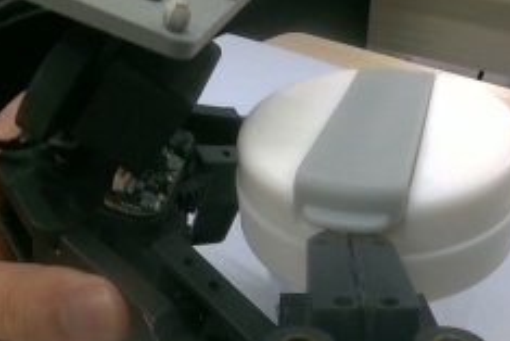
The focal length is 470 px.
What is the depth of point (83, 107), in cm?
11.2
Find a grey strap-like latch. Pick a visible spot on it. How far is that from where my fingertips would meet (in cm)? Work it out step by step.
Where the fingertips would meet: at (340, 266), depth ~ 11.2 cm
Grey strap-like latch: at (367, 146), depth ~ 9.8 cm
Forward = object depth - fingertip depth = 9.8 - 11.2 = -1.4 cm
Right of the fingertips ~ 0.5 cm
Down from the fingertips ~ -2.6 cm
Straight-line distance = sqrt(forward**2 + right**2 + down**2) = sqrt((-1.4)**2 + 0.5**2 + (-2.6)**2) = 3.0 cm
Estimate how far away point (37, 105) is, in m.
0.114
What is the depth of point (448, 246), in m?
0.093
